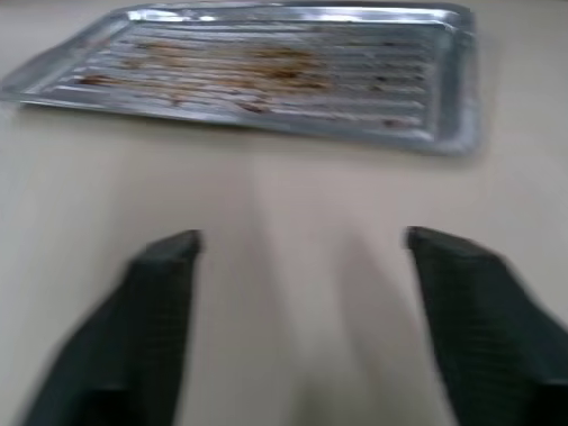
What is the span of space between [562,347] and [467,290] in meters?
0.02

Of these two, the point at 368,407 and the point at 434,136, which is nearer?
the point at 368,407

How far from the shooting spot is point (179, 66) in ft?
0.82

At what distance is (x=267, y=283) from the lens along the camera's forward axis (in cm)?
13.7

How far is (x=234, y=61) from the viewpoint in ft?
0.81

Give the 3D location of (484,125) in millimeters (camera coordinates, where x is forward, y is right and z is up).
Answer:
(186, 85, 37)

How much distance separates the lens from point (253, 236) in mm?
153

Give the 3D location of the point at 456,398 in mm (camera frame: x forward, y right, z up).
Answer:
(78, 30, -33)

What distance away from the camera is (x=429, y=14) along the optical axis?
0.828 ft

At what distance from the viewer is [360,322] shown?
124mm

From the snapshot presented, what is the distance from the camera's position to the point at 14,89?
241mm

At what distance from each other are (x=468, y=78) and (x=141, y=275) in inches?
7.56

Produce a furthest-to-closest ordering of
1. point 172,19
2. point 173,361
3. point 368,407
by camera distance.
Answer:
point 172,19, point 368,407, point 173,361

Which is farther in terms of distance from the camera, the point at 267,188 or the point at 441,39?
the point at 441,39

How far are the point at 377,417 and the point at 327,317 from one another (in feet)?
0.10

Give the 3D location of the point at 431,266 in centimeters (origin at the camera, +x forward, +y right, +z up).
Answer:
(9.1, 3.0, -1.1)

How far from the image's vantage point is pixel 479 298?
7.1cm

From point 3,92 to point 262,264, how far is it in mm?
194

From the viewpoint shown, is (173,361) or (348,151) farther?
(348,151)

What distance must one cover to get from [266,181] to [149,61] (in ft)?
0.45

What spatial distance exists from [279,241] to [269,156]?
0.05 m

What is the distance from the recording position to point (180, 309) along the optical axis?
0.281 ft

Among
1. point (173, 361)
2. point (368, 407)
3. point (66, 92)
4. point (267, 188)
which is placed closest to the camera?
point (173, 361)
